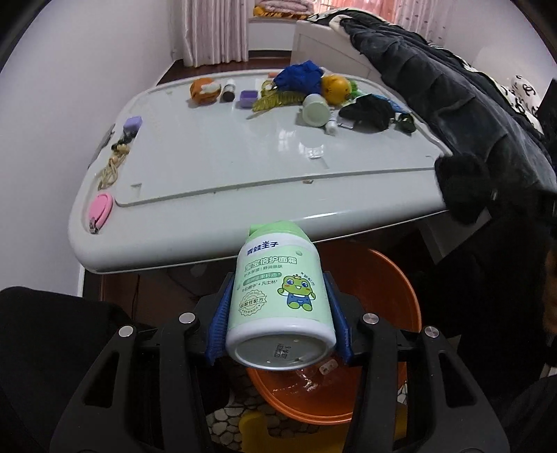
* **the surface at column 245, row 265 → the surface at column 304, row 228 length:** 11 cm
* **the surface at column 225, row 168 depth value:** 24 cm
* **the surface at column 134, row 222 depth estimate:** 19 cm
